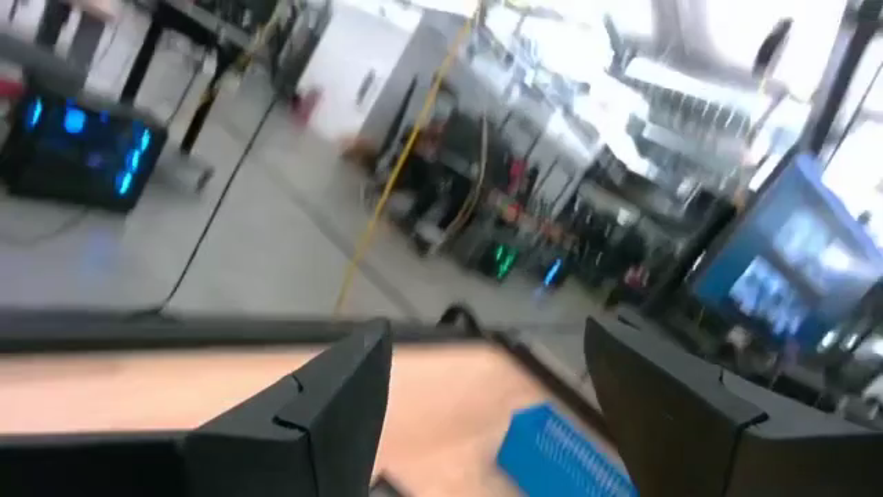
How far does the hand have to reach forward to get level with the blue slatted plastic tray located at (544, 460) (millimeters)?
253 mm

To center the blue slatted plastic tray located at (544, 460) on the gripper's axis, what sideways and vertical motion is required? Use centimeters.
8.8 cm to the right and 29.3 cm down

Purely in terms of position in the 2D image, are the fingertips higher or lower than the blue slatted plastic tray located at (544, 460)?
higher

